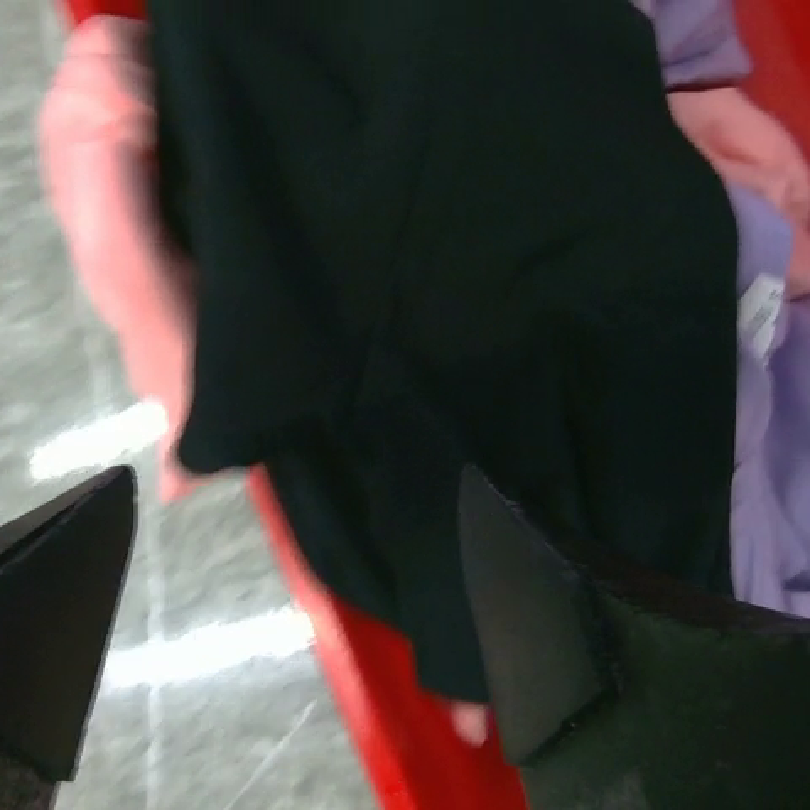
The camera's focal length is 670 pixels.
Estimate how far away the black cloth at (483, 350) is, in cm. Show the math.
Actual size: about 13.9 cm
Endpoints: (196, 350), (734, 350)
Size in the image = 734 - 196 = 538 px
Distance from the camera = focal length * actual size / size in the image = 670 * 13.9 / 538 = 17.3 cm
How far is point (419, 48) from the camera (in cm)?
18.0
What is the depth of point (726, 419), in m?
0.169
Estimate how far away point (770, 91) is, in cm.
25.2
